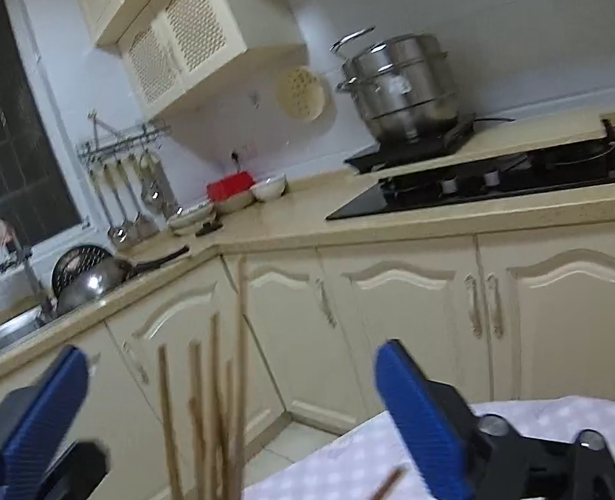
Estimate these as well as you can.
Q1. Camera-to-pixel (382, 3) range in inches? Use a full sentence.
A1. From the viewpoint of this photo, pixel (382, 3) is 43.8 in away.

Q2. What's nearer the camera in this picture, pixel (109, 56) or pixel (140, 461)? Use a full sentence.
A2. Between pixel (109, 56) and pixel (140, 461), the one closer to the camera is pixel (140, 461).

Q3. depth check: pixel (280, 461) beyond pixel (332, 273)?
A3. Yes.

Q4. What depth does the camera see pixel (243, 94) at in inches? Use a full sentence.
A4. Seen from the camera, pixel (243, 94) lies at a depth of 64.8 in.

